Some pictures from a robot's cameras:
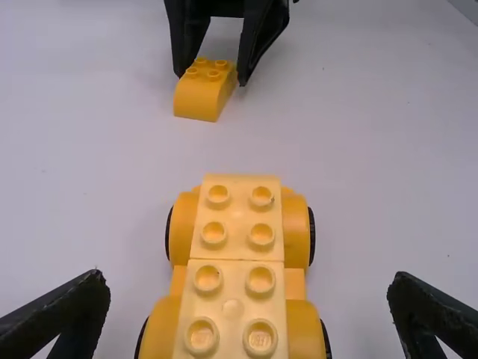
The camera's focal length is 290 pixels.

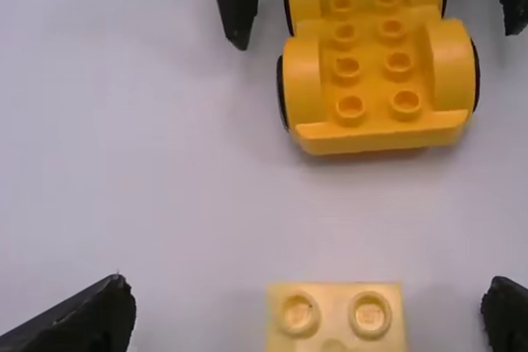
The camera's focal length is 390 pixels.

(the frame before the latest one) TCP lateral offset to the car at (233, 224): Left 0.5 centimeters.
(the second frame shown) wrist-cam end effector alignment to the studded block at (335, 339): Right 0.7 centimeters, down 0.1 centimeters.
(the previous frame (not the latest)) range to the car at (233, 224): 10.4 centimeters.
